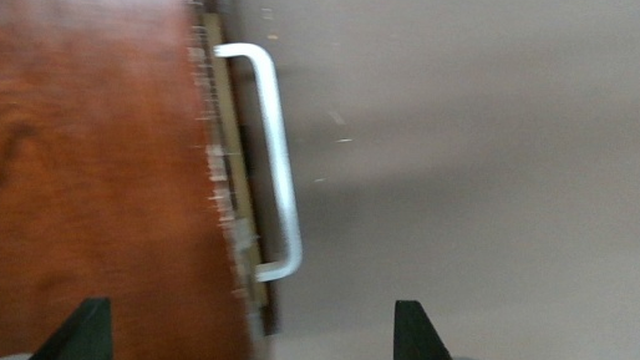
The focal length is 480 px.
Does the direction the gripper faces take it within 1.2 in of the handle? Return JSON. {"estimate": false}
